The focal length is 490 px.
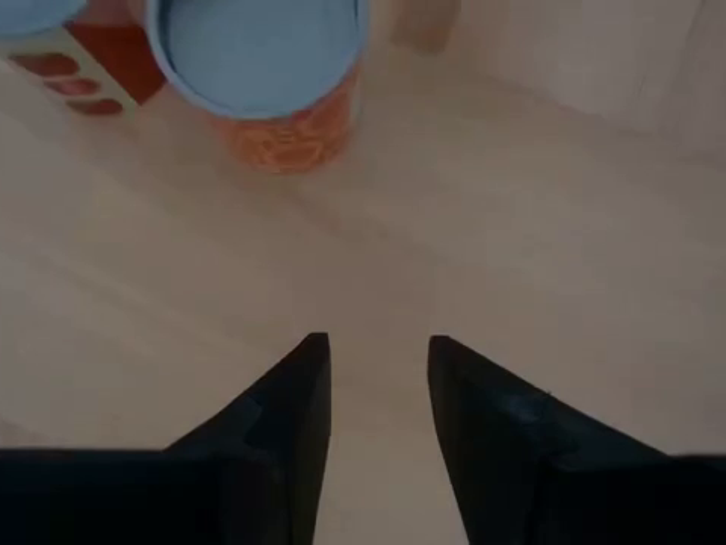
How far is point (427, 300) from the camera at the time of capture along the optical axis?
192 millimetres

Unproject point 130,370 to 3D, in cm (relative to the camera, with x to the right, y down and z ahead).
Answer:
(-9.0, 3.8, 18.5)

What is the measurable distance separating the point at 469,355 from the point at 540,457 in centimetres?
3.4

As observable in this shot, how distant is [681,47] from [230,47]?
235 millimetres

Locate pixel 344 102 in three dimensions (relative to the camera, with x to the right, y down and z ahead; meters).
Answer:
(-0.006, -0.055, 0.158)

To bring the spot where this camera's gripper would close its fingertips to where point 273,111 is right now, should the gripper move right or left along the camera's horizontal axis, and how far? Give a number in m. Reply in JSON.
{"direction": "left", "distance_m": 0.032}

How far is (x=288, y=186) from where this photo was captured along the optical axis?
0.195 m

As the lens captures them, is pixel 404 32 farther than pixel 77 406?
Yes

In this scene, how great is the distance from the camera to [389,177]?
197 mm

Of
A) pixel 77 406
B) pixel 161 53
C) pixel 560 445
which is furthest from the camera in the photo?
pixel 77 406

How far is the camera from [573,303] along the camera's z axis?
0.194 metres

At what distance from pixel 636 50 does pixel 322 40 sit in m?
0.191

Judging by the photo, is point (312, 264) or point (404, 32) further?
point (404, 32)

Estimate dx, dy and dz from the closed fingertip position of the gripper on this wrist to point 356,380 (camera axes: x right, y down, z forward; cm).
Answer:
(-0.9, 2.2, 7.8)

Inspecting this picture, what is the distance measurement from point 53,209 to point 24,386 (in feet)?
0.230

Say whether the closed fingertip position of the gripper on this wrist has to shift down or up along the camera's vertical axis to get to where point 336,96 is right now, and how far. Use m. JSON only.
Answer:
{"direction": "up", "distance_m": 0.073}

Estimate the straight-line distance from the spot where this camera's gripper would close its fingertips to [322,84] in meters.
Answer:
0.082

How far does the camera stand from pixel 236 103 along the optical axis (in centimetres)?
14.0

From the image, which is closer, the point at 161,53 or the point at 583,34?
the point at 161,53

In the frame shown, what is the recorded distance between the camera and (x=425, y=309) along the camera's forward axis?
0.629 ft

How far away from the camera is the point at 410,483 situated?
7.29 inches

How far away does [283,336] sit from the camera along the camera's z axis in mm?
188

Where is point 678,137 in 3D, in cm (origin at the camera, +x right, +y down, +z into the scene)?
(15.7, -6.8, 24.9)

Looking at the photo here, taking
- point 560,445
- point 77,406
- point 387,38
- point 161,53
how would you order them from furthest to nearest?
point 387,38, point 77,406, point 161,53, point 560,445

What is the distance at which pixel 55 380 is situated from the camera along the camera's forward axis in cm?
18.3

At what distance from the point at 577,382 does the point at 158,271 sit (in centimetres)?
16.9
